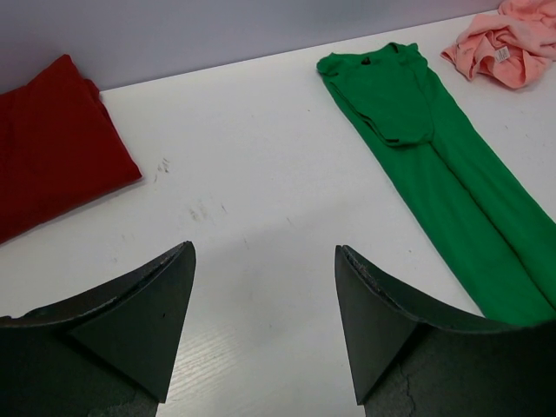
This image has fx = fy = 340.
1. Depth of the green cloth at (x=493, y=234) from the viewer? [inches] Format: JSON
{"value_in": 17.9}
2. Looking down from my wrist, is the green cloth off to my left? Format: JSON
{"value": false}
